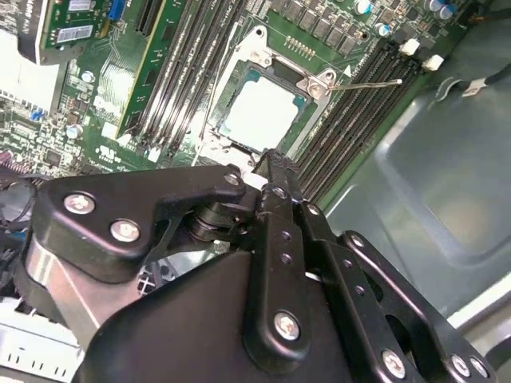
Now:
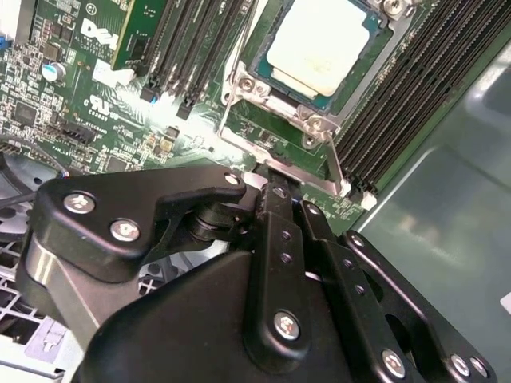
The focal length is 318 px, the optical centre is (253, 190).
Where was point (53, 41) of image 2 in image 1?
[74, 110]
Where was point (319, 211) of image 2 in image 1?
on the gripper
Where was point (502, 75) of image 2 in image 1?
[399, 135]
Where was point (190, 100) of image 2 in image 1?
[172, 150]
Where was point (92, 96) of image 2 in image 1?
[101, 146]
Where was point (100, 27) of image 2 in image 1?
[107, 101]
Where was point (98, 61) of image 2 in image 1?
[106, 123]
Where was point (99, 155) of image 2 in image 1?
hidden
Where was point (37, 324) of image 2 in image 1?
hidden
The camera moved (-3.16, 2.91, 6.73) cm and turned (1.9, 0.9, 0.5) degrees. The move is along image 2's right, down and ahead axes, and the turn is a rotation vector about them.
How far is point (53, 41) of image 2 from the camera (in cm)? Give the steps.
Match in image 1: (74, 110)
Lens distortion: small
Without the rotation = (74, 110) rotated by (-1.9, -0.9, -0.5) degrees = (68, 122)
Disparity in y = 122 - 41 = 81 px
Pixels from centre = 122 - 190 = -68 px
Depth = (focal length * move down - pixels from centre * move ahead) / disparity = (318 * 2.91 - (-68) * 6.73) / 81 = (925.38 - (-457.64)) / 81 = 1383.02 / 81 = 17.1 cm
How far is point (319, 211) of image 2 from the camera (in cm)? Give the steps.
Match in image 1: it moves with the camera, so can't triangulate
Depth: about 13.4 cm
